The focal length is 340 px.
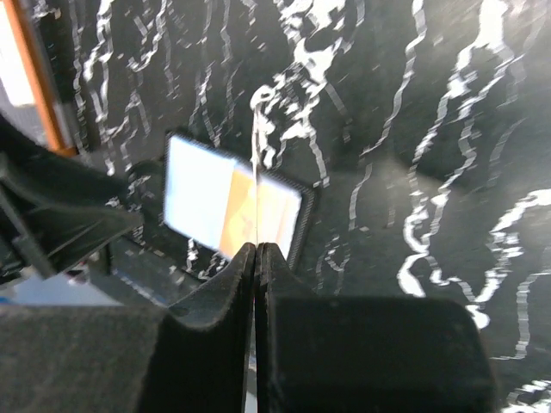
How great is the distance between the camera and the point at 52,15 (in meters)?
0.35

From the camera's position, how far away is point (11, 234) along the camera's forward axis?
22.5cm

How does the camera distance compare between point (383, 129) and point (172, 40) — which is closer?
point (383, 129)

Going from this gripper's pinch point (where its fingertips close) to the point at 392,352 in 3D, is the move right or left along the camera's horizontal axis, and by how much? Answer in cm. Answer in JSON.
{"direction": "right", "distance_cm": 1.9}

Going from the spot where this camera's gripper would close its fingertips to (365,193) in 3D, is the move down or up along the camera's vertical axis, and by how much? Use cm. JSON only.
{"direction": "up", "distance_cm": 2.9}

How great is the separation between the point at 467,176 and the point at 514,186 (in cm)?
2.6

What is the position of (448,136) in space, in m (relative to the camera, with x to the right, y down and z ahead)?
(0.106, -0.045, 0.207)

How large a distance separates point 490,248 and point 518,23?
5.07 inches

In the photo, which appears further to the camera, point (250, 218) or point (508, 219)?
point (250, 218)

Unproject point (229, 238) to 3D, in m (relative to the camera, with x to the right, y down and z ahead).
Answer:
(-0.044, 0.027, 0.317)

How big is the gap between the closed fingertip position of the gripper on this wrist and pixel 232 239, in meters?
0.17

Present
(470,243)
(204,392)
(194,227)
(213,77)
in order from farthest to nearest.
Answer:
(194,227) > (213,77) > (470,243) > (204,392)

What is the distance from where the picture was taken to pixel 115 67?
0.33m

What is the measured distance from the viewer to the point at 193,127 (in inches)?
12.10

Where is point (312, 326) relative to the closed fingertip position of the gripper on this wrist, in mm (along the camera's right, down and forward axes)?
(12, -4, -111)

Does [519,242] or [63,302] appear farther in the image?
[63,302]

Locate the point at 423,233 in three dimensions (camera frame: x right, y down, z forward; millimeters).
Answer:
(102, 17, 235)

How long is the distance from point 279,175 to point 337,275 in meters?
0.10

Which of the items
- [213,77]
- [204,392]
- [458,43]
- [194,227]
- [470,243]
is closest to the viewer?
[204,392]

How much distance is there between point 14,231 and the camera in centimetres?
22.4

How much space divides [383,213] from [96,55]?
31.8cm

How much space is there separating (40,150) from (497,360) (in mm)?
316

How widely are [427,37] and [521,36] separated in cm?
4.6

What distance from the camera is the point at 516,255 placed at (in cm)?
21.0

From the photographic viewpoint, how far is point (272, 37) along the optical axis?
241 mm

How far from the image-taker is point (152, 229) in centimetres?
39.0

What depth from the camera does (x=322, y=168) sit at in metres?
0.26
